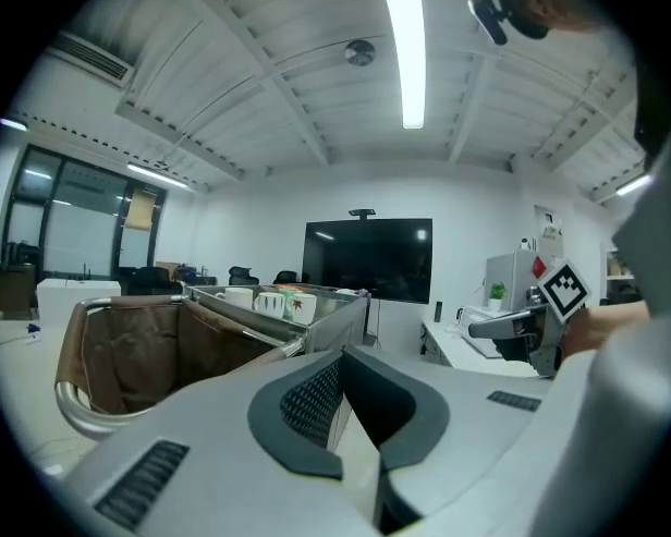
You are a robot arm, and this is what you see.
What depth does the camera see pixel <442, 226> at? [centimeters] 164.6 cm.
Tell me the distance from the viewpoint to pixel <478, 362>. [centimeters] 65.1 cm.
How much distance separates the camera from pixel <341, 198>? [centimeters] 206.3 cm.
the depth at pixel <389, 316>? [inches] 69.6 in.
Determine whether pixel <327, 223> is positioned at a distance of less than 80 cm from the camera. No.
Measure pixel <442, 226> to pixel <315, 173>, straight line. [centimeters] 185.9 cm.
